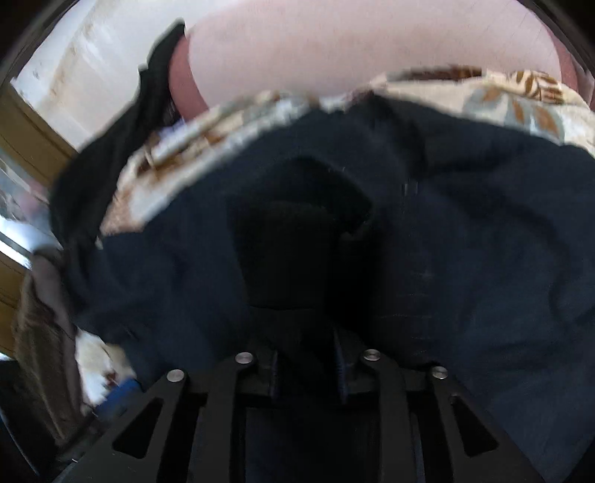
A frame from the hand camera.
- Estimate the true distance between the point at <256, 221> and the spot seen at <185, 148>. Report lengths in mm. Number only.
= 274
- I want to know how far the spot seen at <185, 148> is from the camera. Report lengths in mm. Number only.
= 277
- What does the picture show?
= A black gripper reaches toward a dark navy garment lying on a cream and brown patterned cloth, with a rounded pink object behind it.
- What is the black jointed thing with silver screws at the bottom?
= A robotic gripper
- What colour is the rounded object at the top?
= Pale pink with darker pink edges
